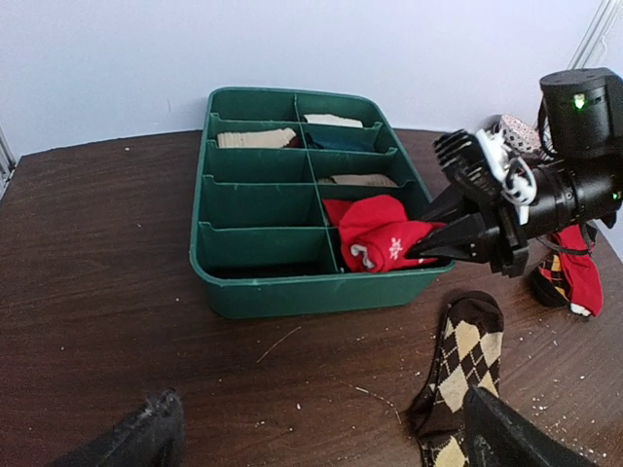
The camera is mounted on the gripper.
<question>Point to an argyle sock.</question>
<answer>458,365</answer>
